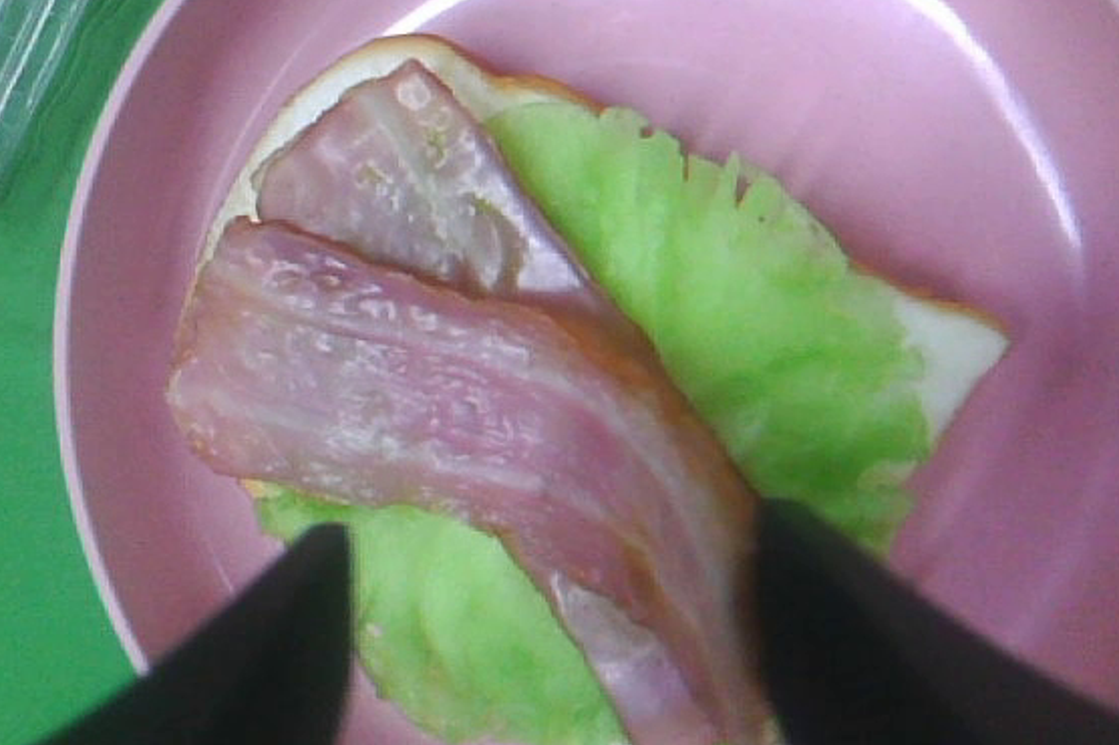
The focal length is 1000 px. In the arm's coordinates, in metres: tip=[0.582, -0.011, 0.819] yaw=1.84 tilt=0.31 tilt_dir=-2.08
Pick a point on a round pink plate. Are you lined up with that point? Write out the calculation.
Round pink plate: pixel (912, 47)
Spot straight below the gripper: (592, 474)
Gap right in the picture ~ 0.050 m
Gap up in the picture ~ 0.071 m
Picture right, in the arm's axes = (cos(yaw), sin(yaw)) = (cos(1.84), sin(1.84)) = (-0.266, 0.964)
Picture up, in the arm's axes = (-sin(yaw), cos(yaw)) = (-0.964, -0.266)
Move = gap right * picture right + gap up * picture up = 0.050 * (-0.266, 0.964) + 0.071 * (-0.964, -0.266) = (-0.082, 0.029) m
Goal = tip + move = (0.582, -0.011) + (-0.082, 0.029) = (0.500, 0.018) m
Length of the move = sqrt((-0.082)**2 + 0.029**2) = 0.087 m
Lined up (within 0.02 m)? 0.087 >= 0.02, so no
